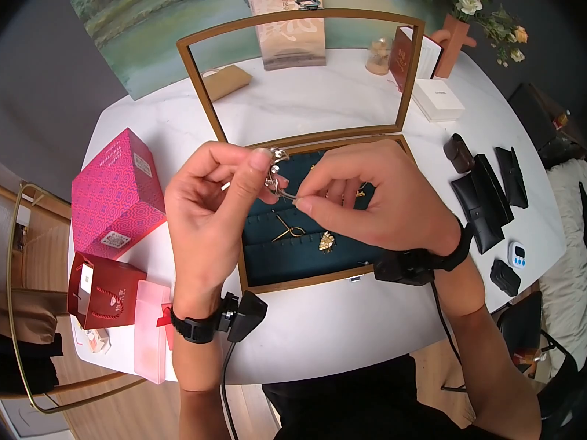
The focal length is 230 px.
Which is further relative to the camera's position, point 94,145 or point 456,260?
point 94,145

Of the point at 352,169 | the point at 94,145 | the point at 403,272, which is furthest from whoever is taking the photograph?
the point at 94,145

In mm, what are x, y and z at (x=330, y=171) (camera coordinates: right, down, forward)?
(26, -34, 157)

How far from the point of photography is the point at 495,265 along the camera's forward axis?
337 mm

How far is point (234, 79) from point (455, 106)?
56.0cm

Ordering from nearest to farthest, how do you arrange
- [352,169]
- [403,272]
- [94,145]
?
[352,169] → [403,272] → [94,145]

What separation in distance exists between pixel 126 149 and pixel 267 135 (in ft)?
1.006

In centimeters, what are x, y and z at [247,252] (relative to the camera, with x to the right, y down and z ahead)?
(-7.5, 5.3, 36.4)

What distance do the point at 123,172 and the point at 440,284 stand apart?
0.558 m

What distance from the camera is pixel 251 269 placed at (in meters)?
0.362

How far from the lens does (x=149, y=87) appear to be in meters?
0.535

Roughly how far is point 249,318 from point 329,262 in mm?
186

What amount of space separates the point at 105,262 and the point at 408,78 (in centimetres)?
71.4

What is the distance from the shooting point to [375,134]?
407 mm

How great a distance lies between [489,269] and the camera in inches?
13.40

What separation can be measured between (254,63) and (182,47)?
416mm

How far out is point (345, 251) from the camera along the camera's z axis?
0.363 meters

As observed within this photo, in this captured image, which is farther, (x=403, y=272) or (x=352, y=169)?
(x=403, y=272)

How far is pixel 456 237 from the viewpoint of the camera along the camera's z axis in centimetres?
15.6

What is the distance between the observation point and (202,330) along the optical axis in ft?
0.620

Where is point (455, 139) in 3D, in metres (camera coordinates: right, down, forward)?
(0.356, -0.179, 0.378)

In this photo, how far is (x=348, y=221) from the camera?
0.157 meters

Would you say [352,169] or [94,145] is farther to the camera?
[94,145]
